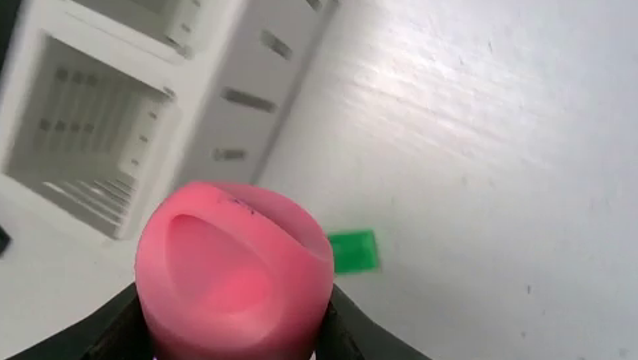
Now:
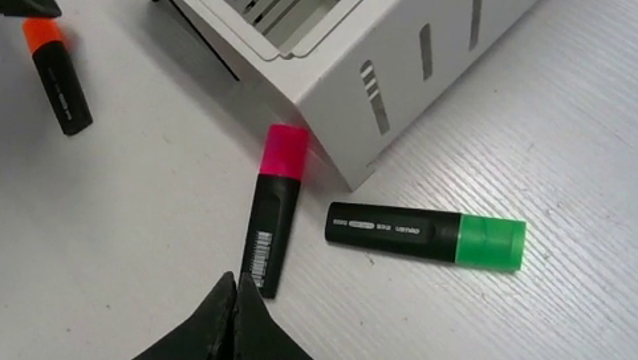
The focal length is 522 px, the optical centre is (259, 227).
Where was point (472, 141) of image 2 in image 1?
[312, 167]
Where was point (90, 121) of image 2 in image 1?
[9, 239]
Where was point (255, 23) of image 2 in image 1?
[96, 145]
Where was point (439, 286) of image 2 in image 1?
hidden
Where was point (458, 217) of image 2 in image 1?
hidden
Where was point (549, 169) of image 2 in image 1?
[377, 173]
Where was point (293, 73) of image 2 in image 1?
[124, 252]
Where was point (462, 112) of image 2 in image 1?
[295, 144]
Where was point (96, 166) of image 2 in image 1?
[31, 275]
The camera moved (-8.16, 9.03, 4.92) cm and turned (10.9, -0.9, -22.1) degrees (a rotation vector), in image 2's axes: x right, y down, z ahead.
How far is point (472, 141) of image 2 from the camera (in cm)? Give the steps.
In image 1: (312, 167)
Lens distortion: small
With the camera's turn undone = (312, 167) rotated by (-10.9, 0.9, 22.1) degrees = (320, 290)
Disparity in x = 320 - 472 = -152 px
Pixels from centre = 320 - 259 = 61 px
Depth = (focal length * move right - pixels from centre * move ahead) / disparity = (522 * (-8.16) - 61 * 4.92) / (-152) = (-4259.52 - 300.12) / (-152) = -4559.64 / (-152) = 30.0 cm
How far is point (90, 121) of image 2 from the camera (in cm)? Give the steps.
In image 1: (9, 239)
Lens distortion: small
With the camera's turn undone = (9, 239) rotated by (-10.9, 0.9, 22.1) degrees = (13, 243)
Disparity in y = 243 - 121 = 122 px
Pixels from centre = 243 - 227 = 16 px
Depth = (focal length * move down - pixels from centre * move ahead) / disparity = (522 * 9.03 - 16 * 4.92) / 122 = (4713.66 - 78.72) / 122 = 4634.94 / 122 = 38.0 cm
